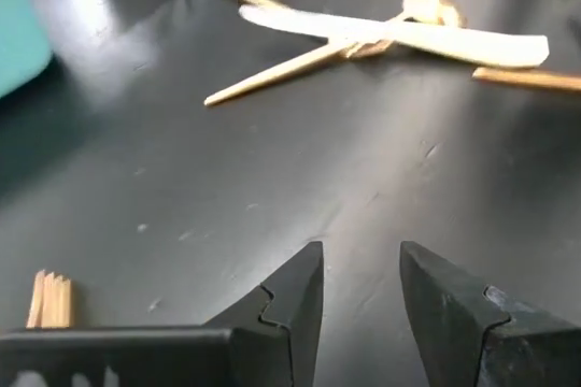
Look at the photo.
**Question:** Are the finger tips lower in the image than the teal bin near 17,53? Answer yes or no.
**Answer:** Yes.

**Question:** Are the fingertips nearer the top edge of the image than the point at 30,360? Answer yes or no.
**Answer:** Yes.

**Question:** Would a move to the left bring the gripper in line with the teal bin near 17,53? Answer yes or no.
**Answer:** yes

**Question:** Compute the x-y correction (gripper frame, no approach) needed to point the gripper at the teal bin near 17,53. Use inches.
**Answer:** Go 8.1 inches left and 2.6 inches up.

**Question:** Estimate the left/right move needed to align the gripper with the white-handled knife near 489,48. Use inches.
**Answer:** 3.9 inches right.

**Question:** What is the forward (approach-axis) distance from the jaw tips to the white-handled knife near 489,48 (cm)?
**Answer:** I'd say 16.4 centimeters.

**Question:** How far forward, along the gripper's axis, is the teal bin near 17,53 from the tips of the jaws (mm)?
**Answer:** Still 137 millimeters.

